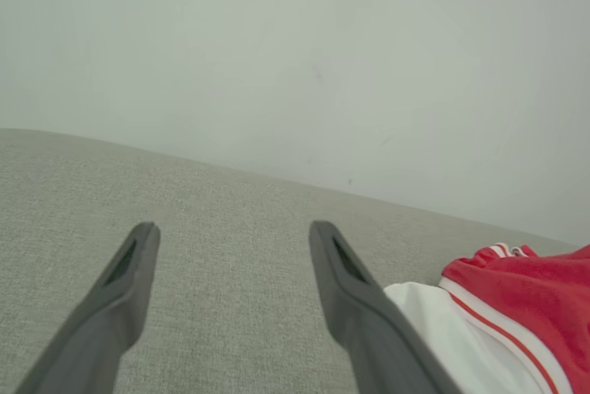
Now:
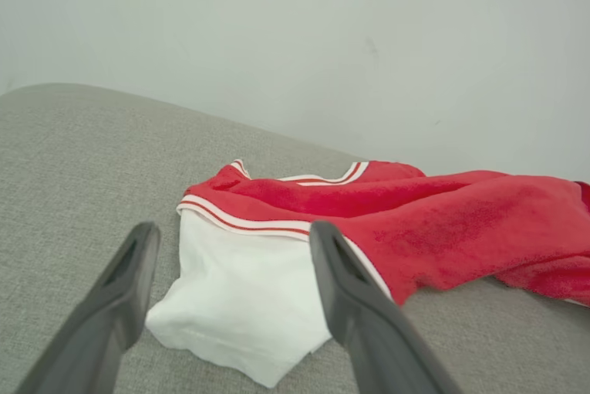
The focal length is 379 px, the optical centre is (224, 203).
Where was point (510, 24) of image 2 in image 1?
[443, 44]
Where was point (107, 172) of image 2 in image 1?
[31, 230]
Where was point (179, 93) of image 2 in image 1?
[127, 126]
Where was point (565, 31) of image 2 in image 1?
[495, 47]
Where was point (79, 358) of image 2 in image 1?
on the gripper
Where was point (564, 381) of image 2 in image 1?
out of view
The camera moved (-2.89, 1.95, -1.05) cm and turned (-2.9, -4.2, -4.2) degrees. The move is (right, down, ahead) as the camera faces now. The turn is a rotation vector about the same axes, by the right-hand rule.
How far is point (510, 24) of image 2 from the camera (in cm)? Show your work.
In image 1: (443, 44)
Lens distortion: too large to triangulate
Depth: about 57.7 cm
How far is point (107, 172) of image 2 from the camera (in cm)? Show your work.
In image 1: (31, 230)
Lens distortion: small
With the camera's turn undone = (31, 230) rotated by (2.9, 4.2, 4.2) degrees = (64, 197)
Shift in x = 64 - 107 = -43 px
Pixels from centre = 64 - 224 = -160 px
Depth = (focal length * move right - pixels from centre * move ahead) / shift = (379 * (-2.89) - (-160) * (-1.05)) / (-43) = (-1095.31 - 168) / (-43) = -1263.31 / (-43) = 29.4 cm
